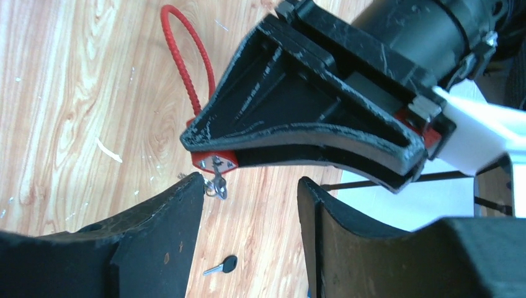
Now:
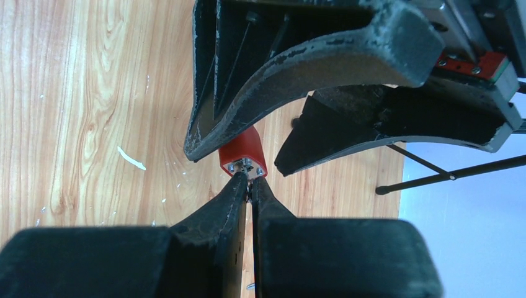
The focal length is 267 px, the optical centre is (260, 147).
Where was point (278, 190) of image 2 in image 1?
[240, 185]
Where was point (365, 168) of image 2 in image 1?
[313, 168]
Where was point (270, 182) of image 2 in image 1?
[234, 177]
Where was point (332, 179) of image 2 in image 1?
[286, 176]
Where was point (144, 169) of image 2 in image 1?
[120, 162]
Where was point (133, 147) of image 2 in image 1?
[111, 139]
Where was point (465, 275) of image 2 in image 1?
hidden
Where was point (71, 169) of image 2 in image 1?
[45, 159]
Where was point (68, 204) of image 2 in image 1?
[38, 195]
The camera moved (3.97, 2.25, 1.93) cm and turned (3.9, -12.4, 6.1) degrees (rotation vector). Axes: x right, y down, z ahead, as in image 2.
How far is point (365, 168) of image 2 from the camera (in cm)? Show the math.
Same point in image 1: (313, 168)
Lens distortion: small
With the camera's turn undone = (313, 168) rotated by (-3.9, 12.4, -6.1) degrees = (381, 179)
Disparity in x = 381 - 365 = 16 px
Pixels from centre = 381 - 260 = 121 px
Depth = (focal length * move right - pixels from centre * move ahead) / disparity = (267 * 3.97 - 121 * 1.93) / 16 = (1059.99 - 233.53) / 16 = 826.46 / 16 = 51.7 cm
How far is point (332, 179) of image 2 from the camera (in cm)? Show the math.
Same point in image 1: (286, 176)
Lens distortion: small
With the camera's turn undone = (286, 176) rotated by (-3.9, 12.4, -6.1) degrees = (351, 190)
Disparity in x = 351 - 332 = 19 px
Pixels from centre = 351 - 260 = 91 px
Depth = (focal length * move right - pixels from centre * move ahead) / disparity = (267 * 3.97 - 91 * 1.93) / 19 = (1059.99 - 175.63) / 19 = 884.36 / 19 = 46.5 cm
